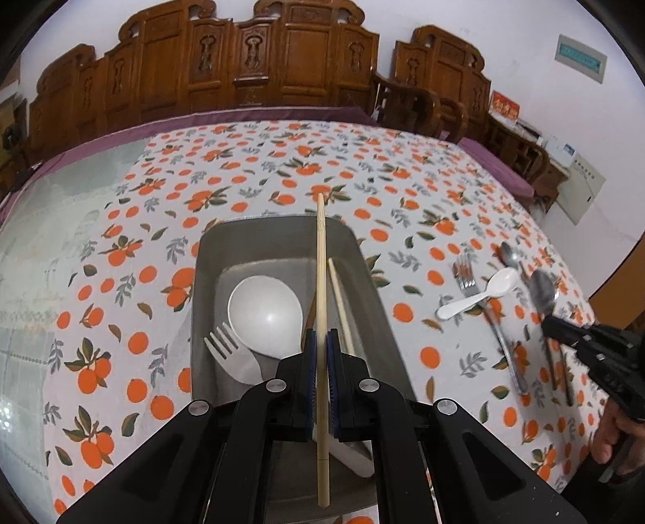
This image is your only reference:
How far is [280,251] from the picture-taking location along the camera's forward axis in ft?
0.758

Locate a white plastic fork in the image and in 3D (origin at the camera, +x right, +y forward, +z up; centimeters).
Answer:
(233, 356), at (-6.4, 16.3, -6.7)

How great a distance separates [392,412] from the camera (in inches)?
2.56

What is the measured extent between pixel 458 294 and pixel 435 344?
0.248 feet

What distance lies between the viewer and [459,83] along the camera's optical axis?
3.370ft

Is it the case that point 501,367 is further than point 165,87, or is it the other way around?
point 165,87

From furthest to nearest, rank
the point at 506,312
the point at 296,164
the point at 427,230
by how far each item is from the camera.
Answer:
the point at 296,164
the point at 427,230
the point at 506,312

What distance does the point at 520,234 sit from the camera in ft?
1.214

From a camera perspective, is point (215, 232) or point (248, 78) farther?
point (248, 78)

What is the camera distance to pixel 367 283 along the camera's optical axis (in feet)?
0.584

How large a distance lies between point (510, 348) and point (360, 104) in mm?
1227

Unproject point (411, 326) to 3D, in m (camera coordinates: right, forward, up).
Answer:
(0.081, 0.213, -0.058)

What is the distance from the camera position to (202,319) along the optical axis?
0.498ft

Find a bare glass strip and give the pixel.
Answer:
[58, 209]

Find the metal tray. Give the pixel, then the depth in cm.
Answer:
(278, 222), 20.7 cm

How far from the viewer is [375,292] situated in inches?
6.55

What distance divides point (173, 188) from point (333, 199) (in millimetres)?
231

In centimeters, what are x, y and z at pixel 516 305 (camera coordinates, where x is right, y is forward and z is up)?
(25.0, 24.8, -5.3)

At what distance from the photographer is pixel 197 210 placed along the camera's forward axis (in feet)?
0.912

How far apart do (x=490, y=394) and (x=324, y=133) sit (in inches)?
21.06

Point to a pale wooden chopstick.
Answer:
[321,250]

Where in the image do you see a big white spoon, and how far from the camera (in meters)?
(265, 311), 0.178 meters
